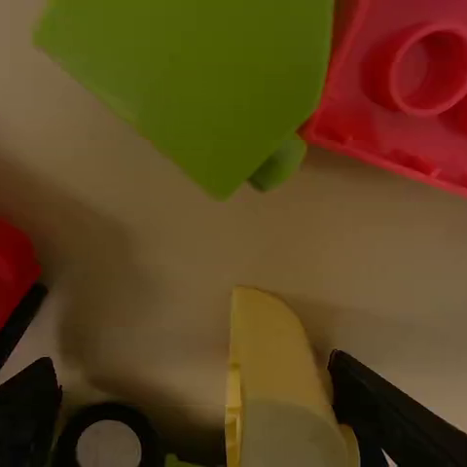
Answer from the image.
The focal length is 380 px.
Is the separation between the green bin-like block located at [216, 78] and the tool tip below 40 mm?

no

